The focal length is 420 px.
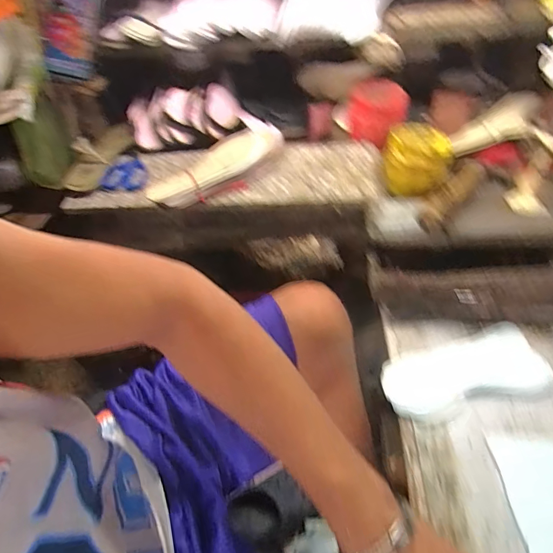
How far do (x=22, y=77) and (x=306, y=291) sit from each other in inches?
26.97

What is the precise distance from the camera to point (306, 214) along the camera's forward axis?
0.729m

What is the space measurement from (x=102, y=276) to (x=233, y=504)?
2.718 ft

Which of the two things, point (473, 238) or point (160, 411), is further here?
point (473, 238)

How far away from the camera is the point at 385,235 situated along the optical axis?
0.695 m

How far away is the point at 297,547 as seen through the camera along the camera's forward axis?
3.017 ft

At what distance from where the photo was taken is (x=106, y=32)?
2.407 feet

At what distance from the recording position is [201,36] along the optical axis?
28.65 inches

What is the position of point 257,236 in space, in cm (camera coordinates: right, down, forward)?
(-3.7, -7.5, 77.1)

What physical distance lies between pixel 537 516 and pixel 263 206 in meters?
0.652

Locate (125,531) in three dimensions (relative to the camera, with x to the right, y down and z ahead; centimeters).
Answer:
(-13.2, 21.9, 37.9)

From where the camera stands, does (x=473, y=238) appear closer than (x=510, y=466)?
Yes

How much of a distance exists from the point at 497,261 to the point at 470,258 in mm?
39

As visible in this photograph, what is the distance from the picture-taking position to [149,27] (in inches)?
29.53

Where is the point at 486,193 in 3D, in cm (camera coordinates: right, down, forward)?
(34.8, -14.1, 71.9)

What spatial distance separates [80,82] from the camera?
0.740m

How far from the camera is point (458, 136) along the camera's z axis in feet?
2.590

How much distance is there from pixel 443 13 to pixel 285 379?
2.362 feet

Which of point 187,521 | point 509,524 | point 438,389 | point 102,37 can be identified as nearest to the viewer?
point 187,521

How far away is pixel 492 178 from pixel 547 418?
0.375m

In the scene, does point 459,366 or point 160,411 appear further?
point 459,366

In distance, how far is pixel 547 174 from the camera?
716mm

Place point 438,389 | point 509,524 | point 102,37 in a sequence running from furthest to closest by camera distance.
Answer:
point 102,37 > point 438,389 > point 509,524
